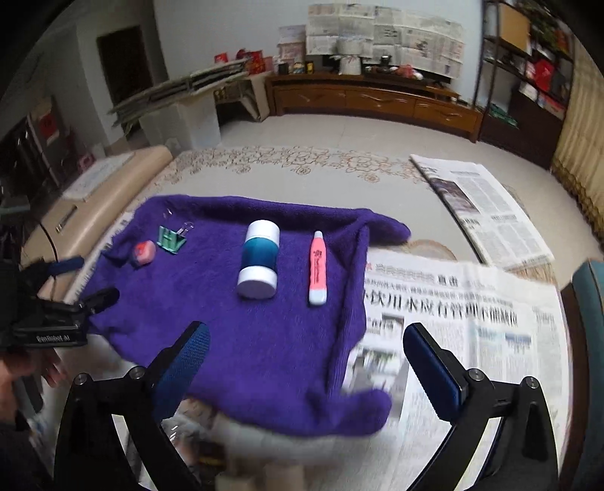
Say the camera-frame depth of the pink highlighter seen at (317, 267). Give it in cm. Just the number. 22.6
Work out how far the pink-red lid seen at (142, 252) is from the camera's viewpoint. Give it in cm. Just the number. 25.1
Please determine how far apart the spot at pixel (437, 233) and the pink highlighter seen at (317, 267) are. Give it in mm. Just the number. 168
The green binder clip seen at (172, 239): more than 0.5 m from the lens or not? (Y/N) N
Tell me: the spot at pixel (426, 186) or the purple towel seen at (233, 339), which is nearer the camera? purple towel seen at (233, 339)
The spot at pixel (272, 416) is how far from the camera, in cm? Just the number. 12.9
